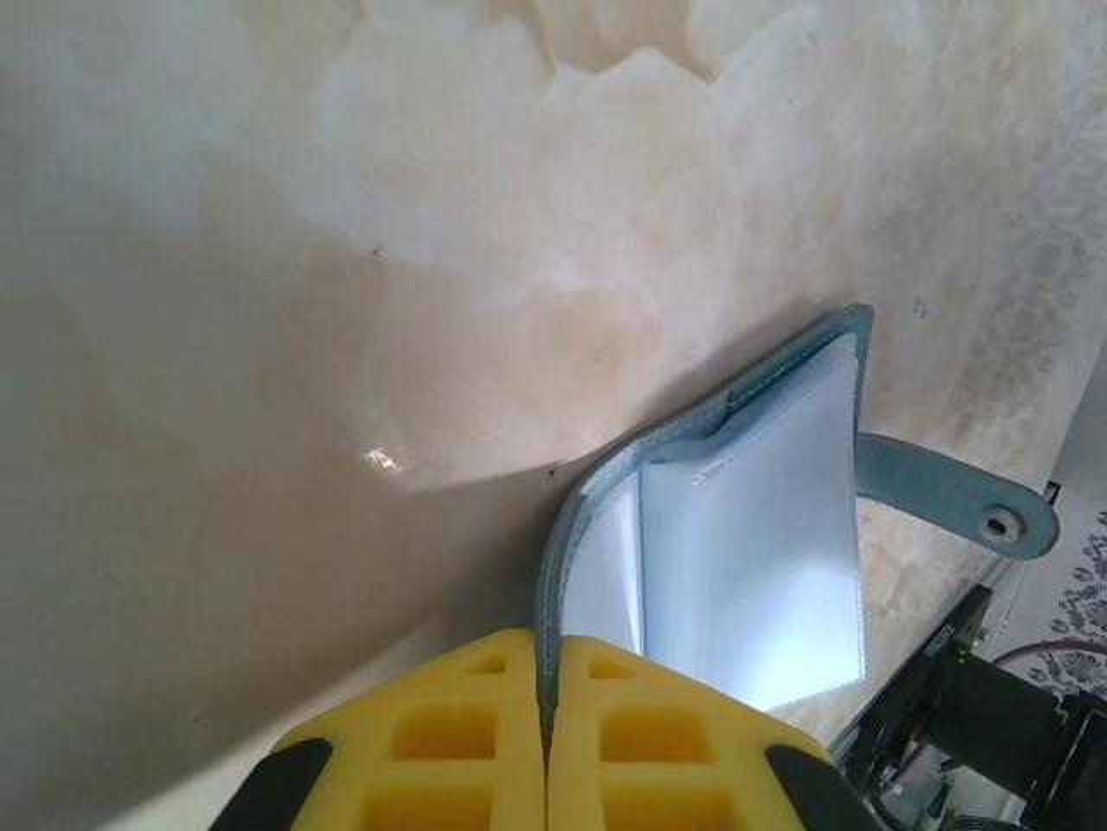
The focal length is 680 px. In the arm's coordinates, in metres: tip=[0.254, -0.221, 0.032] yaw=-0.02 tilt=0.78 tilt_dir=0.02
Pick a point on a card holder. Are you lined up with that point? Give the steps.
Card holder: pixel (744, 554)
Spot straight below the gripper: (458, 602)
Error right in the image ~ 0.057 m
Error up in the image ~ -0.011 m (measured in the arm's xy plane; from this camera angle, the point appears above the landing spot)
Image right, in the arm's axes = (cos(yaw), sin(yaw)) = (cos(-0.02), sin(-0.02)) = (1.000, -0.020)
Image up, in the arm's axes = (-sin(yaw), cos(yaw)) = (0.020, 1.000)
Move = error right * image right + error up * image up = 0.057 * (1.000, -0.020) + (-0.011) * (0.020, 1.000) = (0.057, -0.012) m
Goal = tip + move = (0.254, -0.221) + (0.057, -0.012) = (0.311, -0.233) m
Length of the move = sqrt(0.057**2 + (-0.012)**2) = 0.058 m
Lined up (within 0.02 m)? 0.058 >= 0.02, so no
